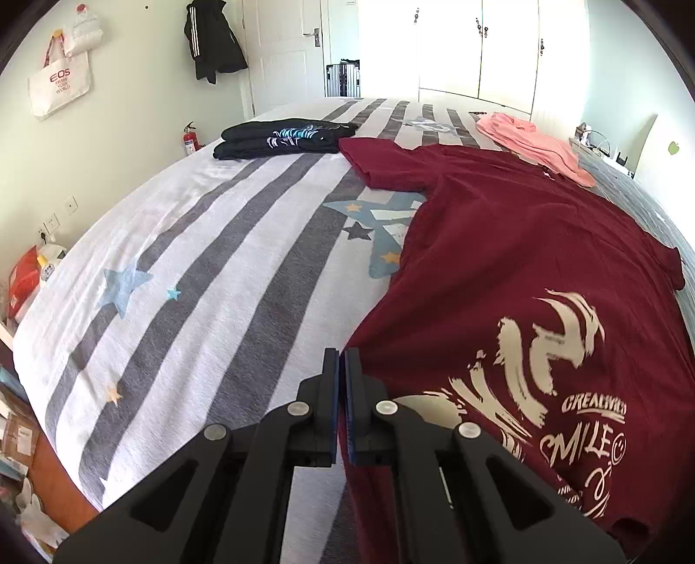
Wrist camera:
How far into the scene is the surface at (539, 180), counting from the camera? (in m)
From where the picture was taken, the surface at (539, 180) is about 0.386 m away.

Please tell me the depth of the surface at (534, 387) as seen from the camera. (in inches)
From the lens, the surface at (534, 387) is about 5.2 in away.

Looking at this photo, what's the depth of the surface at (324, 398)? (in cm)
In this image, the depth of the surface at (324, 398) is roughly 8.2 cm.

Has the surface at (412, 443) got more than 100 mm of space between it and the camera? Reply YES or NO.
NO

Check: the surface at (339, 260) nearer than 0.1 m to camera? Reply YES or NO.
NO

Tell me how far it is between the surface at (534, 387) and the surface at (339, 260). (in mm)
Measured point to point, the surface at (534, 387) and the surface at (339, 260) are 195 mm apart.

